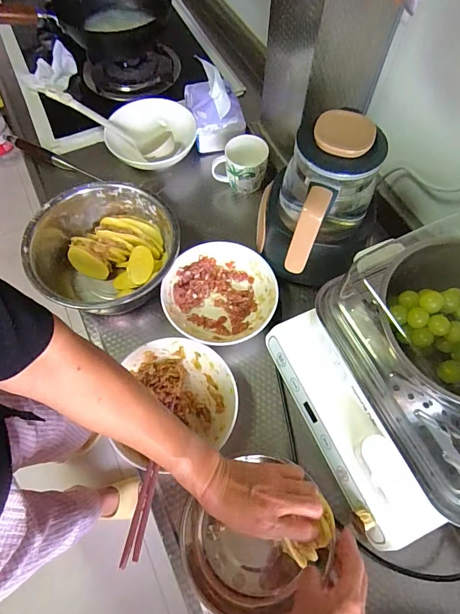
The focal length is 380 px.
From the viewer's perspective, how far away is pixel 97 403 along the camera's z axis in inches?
14.56

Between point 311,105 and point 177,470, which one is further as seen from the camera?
point 311,105

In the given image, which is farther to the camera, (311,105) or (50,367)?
(311,105)

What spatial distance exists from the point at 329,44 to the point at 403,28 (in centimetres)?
10.3

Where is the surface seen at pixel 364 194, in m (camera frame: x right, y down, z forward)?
(0.178, -0.149, 0.503)

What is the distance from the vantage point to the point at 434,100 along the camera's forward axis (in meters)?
0.593

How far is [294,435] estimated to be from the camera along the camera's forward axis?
566mm

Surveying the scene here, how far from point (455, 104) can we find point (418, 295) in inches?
13.31

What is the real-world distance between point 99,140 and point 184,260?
357mm

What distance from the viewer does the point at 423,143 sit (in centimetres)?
62.4

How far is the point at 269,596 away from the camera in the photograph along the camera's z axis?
457mm

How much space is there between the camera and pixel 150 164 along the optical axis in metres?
0.721

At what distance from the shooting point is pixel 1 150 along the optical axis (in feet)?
5.692

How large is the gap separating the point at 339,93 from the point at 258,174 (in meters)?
0.190

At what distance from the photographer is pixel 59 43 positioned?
82.6 cm

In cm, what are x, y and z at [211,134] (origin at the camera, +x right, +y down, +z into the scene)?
(-3.6, -34.2, 75.1)

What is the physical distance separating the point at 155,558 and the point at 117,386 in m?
1.161

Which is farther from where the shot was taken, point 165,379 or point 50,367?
point 165,379

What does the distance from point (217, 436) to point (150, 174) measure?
1.739 ft

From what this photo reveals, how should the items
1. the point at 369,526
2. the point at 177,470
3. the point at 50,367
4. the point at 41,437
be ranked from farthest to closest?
the point at 41,437 > the point at 369,526 > the point at 177,470 > the point at 50,367

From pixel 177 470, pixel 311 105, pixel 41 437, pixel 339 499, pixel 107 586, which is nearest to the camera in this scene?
pixel 177 470

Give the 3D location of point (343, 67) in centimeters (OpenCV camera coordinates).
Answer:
(18.2, -38.2, 60.7)

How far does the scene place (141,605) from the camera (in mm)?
1211
